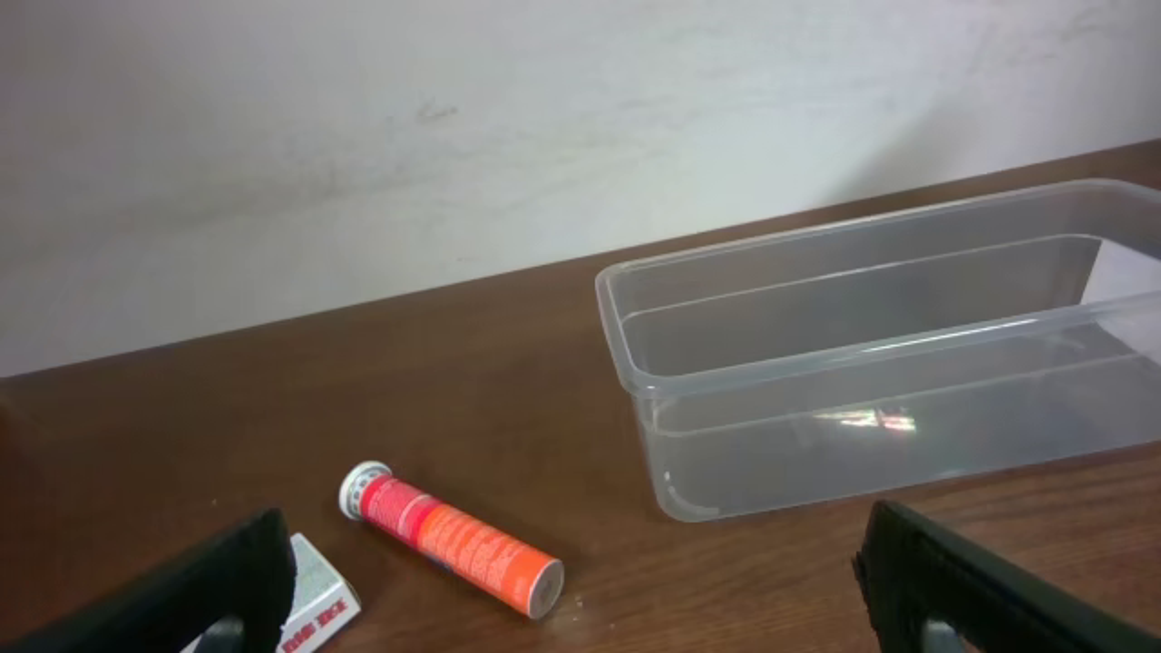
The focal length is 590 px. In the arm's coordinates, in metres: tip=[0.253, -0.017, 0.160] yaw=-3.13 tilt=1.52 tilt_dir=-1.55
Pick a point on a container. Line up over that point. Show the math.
Container: at (909, 347)
Going straight down, the gripper lands: below the picture
Error right in the picture ~ 0.128 m
Error up in the picture ~ 0.146 m
Picture right, in the arm's axes = (cos(yaw), sin(yaw)) = (cos(-3.13), sin(-3.13)) = (-1.000, -0.012)
Picture up, in the arm's axes = (-sin(yaw), cos(yaw)) = (0.012, -1.000)
Move = error right * picture right + error up * picture up = 0.128 * (-1.000, -0.012) + 0.146 * (0.012, -1.000) = (-0.126, -0.148) m
New position = tip + move = (0.253, -0.017) + (-0.126, -0.148) = (0.127, -0.165) m
Distance to move = sqrt((-0.126)**2 + (-0.148)**2) = 0.194 m
Already lined up (within 0.02 m)? 0.194 >= 0.02, so no
